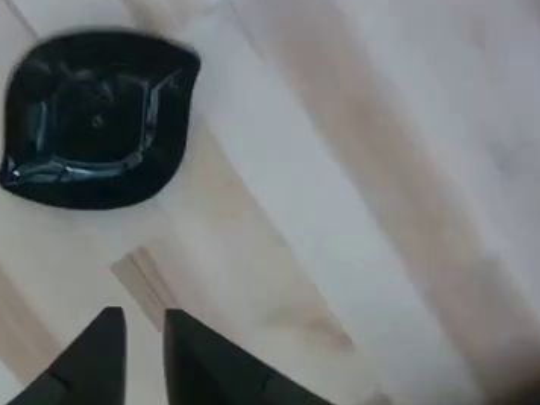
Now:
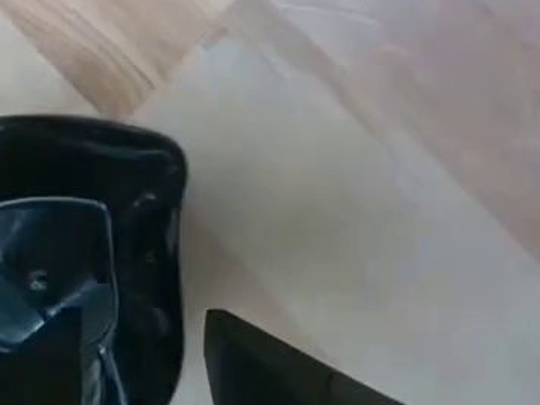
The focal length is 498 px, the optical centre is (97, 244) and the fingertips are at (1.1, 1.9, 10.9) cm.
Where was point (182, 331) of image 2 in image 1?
[180, 162]
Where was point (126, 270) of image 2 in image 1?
[151, 120]
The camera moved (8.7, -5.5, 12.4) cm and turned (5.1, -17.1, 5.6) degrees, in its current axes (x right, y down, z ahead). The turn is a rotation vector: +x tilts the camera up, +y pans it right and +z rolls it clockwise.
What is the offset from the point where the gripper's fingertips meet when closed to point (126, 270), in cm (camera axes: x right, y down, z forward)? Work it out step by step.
Match in image 1: (151, 120)
Lens distortion: small
With the camera's turn undone = (151, 120) rotated by (-5.1, 17.1, -5.6) degrees = (297, 146)
Parallax in x = 297 - 126 = 171 px
Pixels from centre = 297 - 97 = 200 px
Depth = (focal length * move right - pixels from centre * move ahead) / parallax = (498 * 8.7 - 200 * 12.4) / 171 = (4332.6 - 2480) / 171 = 1852.6 / 171 = 10.8 cm
Right of the camera = (x - centre x) * depth / focal length = (126 - 97) * 10.8 / 498 = 0.6 cm
Down from the camera = (y - centre y) * depth / focal length = (270 - 244) * 10.8 / 498 = 0.6 cm
From the fingertips = (right, down, depth) - fingertips = (0.6, 0.6, 10.8) - (1.1, 1.9, 10.9) = (-0.5, -1.3, -0.1) cm
Is that point where the fingertips would close? maybe
